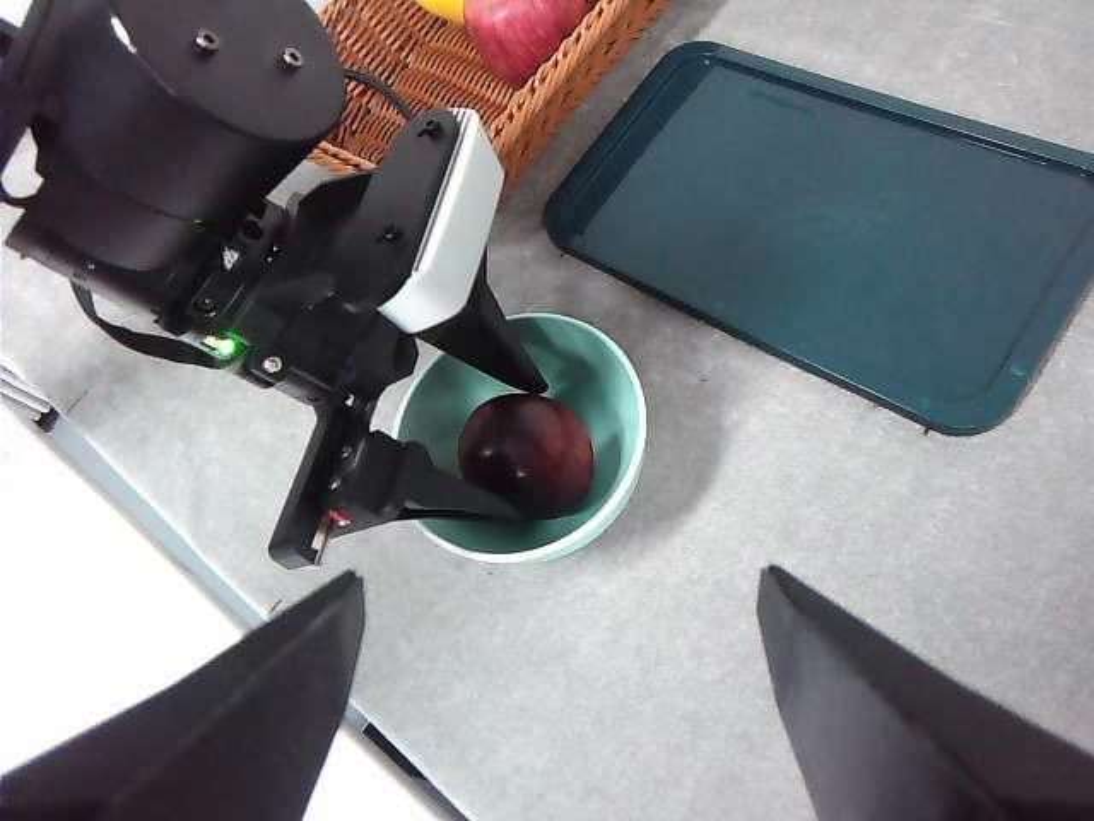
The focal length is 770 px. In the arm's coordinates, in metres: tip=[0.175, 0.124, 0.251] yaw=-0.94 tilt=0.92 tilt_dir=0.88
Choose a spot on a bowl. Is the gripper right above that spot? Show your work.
Bowl: pixel (624, 385)
Going straight down, the gripper lands at: (731, 747)
Offset right in the picture ~ -0.027 m
Offset up in the picture ~ 0.147 m
Picture right, in the arm's axes = (cos(yaw), sin(yaw)) = (cos(-0.94), sin(-0.94)) = (0.590, -0.808)
Picture up, in the arm's axes = (-sin(yaw), cos(yaw)) = (0.808, 0.590)
Move = offset right * picture right + offset up * picture up = -0.027 * (0.590, -0.808) + 0.147 * (0.808, 0.590) = (0.103, 0.109) m
New position = tip + move = (0.175, 0.124) + (0.103, 0.109) = (0.278, 0.233) m
Distance to move = sqrt(0.103**2 + 0.109**2) = 0.150 m
Lined up (within 0.02 m)? 0.150 >= 0.02, so no
